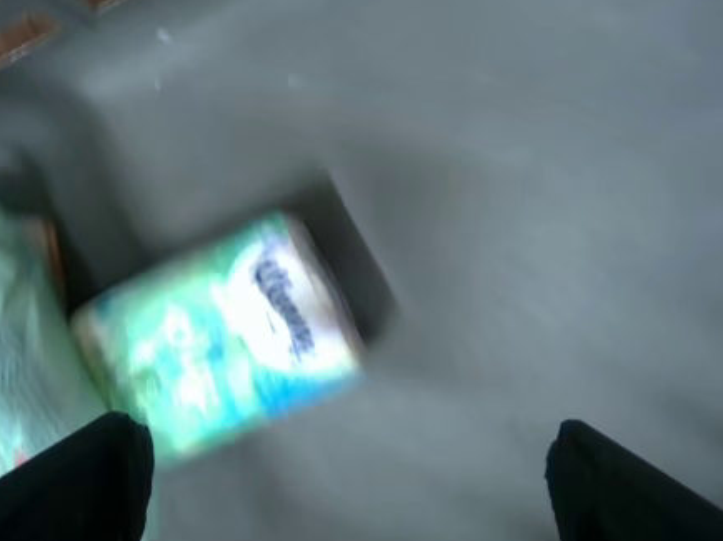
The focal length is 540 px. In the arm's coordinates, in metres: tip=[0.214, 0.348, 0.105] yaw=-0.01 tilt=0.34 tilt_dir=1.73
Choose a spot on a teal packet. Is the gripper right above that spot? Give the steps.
Teal packet: pixel (220, 343)
Where the gripper would land: (352, 353)
Gap right in the image: about -0.037 m
Gap up in the image: about 0.003 m
Image right, in the arm's axes = (cos(yaw), sin(yaw)) = (cos(-0.01), sin(-0.01)) = (1.000, -0.010)
Image up, in the arm's axes = (-sin(yaw), cos(yaw)) = (0.010, 1.000)
Move = gap right * image right + gap up * image up = -0.037 * (1.000, -0.010) + 0.003 * (0.010, 1.000) = (-0.037, 0.003) m
Target = tip + move = (0.214, 0.348) + (-0.037, 0.003) = (0.177, 0.351) m
Length of the move = sqrt((-0.037)^2 + 0.003^2) = 0.037 m
Lined up (within 0.02 m)? 0.037 >= 0.02, so no
